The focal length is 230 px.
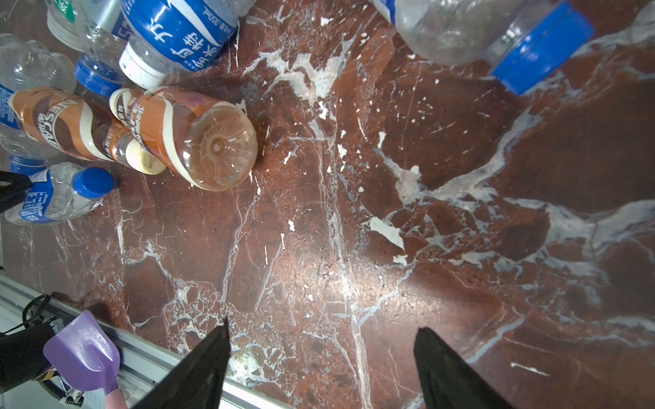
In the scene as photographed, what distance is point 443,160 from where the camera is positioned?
0.141 meters

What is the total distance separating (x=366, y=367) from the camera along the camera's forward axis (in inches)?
6.64

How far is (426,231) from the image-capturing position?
14.7 cm

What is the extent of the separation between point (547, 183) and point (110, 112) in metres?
0.362

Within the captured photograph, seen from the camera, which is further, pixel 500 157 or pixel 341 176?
pixel 341 176

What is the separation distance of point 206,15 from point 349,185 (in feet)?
0.480

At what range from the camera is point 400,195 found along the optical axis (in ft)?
0.499

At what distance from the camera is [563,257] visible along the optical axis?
0.122m

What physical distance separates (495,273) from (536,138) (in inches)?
2.87

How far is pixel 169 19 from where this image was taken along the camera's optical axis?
0.152 m

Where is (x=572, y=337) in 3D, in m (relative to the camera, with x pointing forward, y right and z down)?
(0.123, 0.135, 0.065)

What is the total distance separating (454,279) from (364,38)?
0.518 ft

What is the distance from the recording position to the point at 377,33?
151 millimetres

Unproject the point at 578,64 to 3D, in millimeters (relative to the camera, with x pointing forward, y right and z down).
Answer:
(115, 130, -66)

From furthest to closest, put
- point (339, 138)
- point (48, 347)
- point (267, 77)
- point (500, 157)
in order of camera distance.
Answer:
1. point (48, 347)
2. point (267, 77)
3. point (339, 138)
4. point (500, 157)

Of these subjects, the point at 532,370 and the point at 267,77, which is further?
the point at 267,77

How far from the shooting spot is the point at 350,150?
16.3cm
